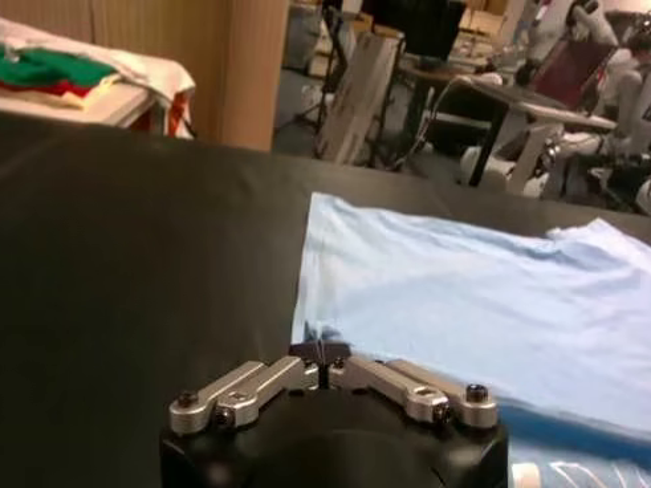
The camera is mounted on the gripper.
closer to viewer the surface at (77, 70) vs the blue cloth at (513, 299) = The blue cloth at (513, 299).
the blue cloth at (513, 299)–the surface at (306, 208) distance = 0.23 m.
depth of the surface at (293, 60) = 5.38 m.
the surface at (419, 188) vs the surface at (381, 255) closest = The surface at (381, 255).
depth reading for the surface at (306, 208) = 0.50 m.
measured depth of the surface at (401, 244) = 0.47 m.
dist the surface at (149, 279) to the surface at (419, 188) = 0.41 m.
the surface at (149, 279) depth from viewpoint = 0.34 m.
